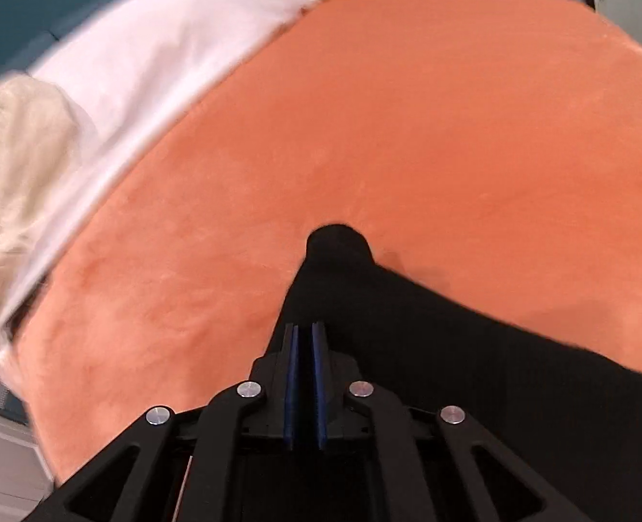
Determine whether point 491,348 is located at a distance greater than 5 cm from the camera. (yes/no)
Yes.
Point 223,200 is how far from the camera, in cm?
24.4 cm.
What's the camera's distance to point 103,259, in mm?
Looks like 265 mm.
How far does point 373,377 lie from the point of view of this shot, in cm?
I'd say 12.1 cm.
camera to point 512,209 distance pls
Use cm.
I'd estimate 15.6 cm.
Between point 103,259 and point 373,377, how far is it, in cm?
Close to 30.4 cm.
